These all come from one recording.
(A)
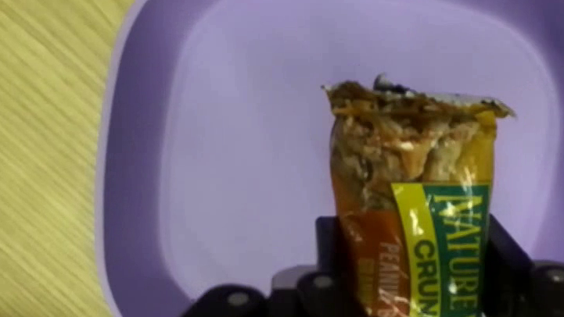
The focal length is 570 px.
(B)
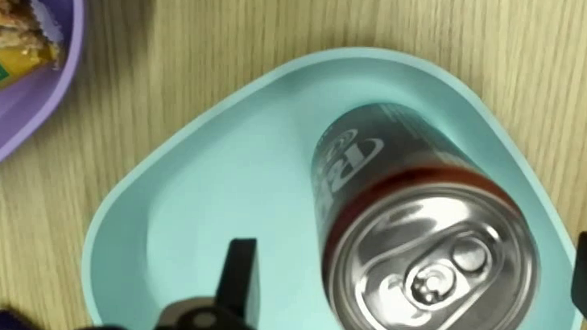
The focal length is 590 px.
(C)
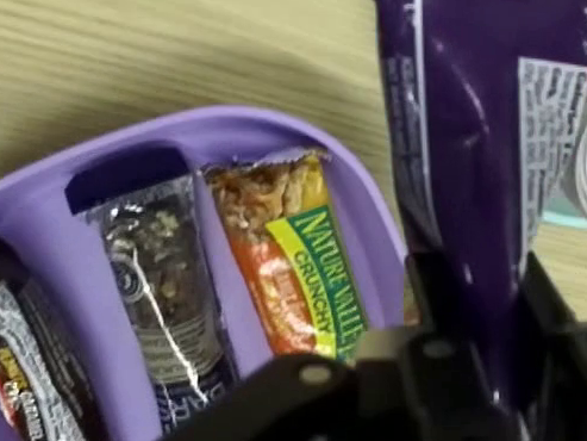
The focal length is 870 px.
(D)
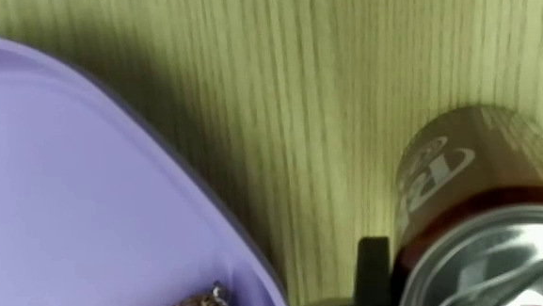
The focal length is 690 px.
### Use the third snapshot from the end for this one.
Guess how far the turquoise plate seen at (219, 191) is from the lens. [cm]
25.5 cm

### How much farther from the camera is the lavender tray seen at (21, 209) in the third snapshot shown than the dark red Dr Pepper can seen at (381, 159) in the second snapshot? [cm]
17.4 cm

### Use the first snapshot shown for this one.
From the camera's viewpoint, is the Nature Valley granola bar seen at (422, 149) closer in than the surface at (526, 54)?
yes

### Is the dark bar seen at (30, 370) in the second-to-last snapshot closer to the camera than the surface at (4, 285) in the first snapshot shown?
no

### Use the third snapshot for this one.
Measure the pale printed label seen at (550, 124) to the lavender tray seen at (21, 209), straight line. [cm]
24.4 cm

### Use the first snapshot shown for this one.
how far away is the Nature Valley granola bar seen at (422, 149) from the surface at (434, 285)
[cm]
3.5 cm

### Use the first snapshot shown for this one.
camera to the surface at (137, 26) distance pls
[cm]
20.0 cm

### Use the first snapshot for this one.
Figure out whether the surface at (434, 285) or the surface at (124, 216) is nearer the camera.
the surface at (434, 285)

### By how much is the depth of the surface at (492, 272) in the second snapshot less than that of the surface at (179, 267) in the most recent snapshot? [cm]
11.1 cm

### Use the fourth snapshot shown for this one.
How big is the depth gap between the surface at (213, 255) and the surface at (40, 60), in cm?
3.7 cm

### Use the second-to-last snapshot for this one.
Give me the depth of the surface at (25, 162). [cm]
33.5 cm

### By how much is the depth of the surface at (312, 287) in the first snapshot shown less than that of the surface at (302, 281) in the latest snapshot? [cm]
13.2 cm

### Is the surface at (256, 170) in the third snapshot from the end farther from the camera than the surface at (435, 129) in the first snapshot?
yes

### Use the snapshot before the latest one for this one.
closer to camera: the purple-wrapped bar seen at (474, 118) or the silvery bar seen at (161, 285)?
the purple-wrapped bar

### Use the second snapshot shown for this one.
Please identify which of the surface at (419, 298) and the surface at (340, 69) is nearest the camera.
the surface at (419, 298)

